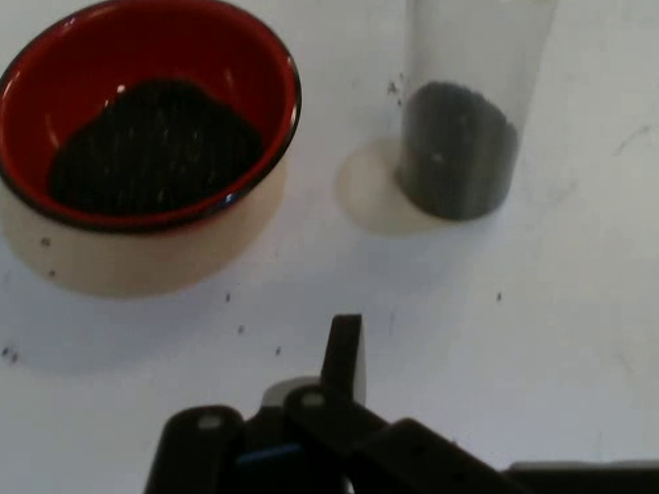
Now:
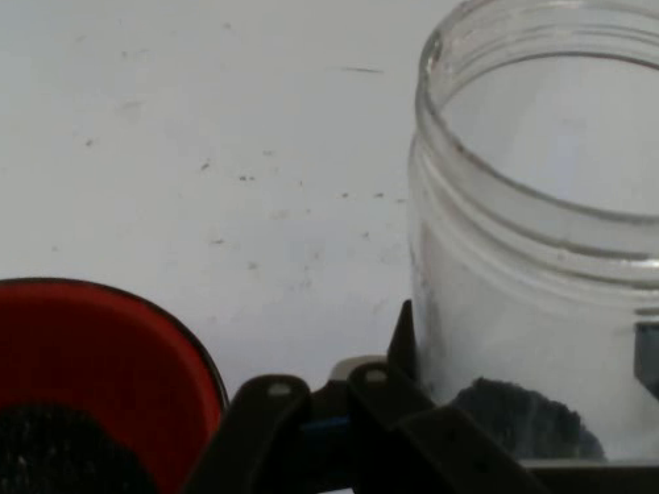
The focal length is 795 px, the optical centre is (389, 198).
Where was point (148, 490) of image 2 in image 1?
[242, 123]
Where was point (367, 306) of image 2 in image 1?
[361, 15]
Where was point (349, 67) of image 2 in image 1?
out of view
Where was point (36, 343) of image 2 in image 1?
[156, 38]
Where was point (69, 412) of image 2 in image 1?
[181, 85]
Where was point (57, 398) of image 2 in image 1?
[171, 76]
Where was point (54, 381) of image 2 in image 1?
[169, 64]
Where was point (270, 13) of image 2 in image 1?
out of view
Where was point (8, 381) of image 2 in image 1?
[140, 66]
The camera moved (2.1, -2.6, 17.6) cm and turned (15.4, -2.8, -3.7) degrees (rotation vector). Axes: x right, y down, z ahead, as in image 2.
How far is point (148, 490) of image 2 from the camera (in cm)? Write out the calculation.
In image 1: (242, 123)
Lens distortion: small
With the camera's turn undone = (242, 123) rotated by (-15.4, 2.8, 3.7) degrees = (279, 330)
Disparity in y = 330 - 490 = -160 px
Pixels from centre = 330 - 198 = 132 px
Depth = (focal length × move down - pixels from centre × move ahead) / disparity = (795 × (-2.6) - 132 × 17.6) / (-160) = (-2067 - 2323.2) / (-160) = -4390.2 / (-160) = 27.4 cm
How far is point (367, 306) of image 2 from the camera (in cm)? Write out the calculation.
In image 1: (361, 15)
Lens distortion: small
With the camera's turn undone = (361, 15) rotated by (-15.4, 2.8, 3.7) degrees = (405, 232)
Disparity in y = 232 - 306 = -74 px
Pixels from centre = 232 - 198 = 34 px
Depth = (focal length × move down - pixels from centre × move ahead) / disparity = (795 × (-2.6) - 34 × 17.6) / (-74) = (-2067 - 598.4) / (-74) = -2665.4 / (-74) = 36.0 cm
